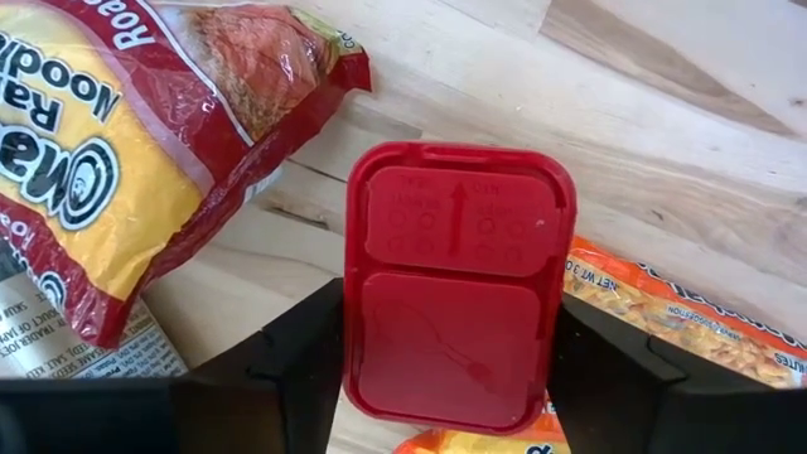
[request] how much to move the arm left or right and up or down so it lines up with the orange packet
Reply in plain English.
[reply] Go 9.2 cm right and 2.6 cm down.
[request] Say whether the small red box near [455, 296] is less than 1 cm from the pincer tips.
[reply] nope
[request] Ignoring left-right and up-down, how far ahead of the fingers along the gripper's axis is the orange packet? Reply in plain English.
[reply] Looks like 3.3 cm.
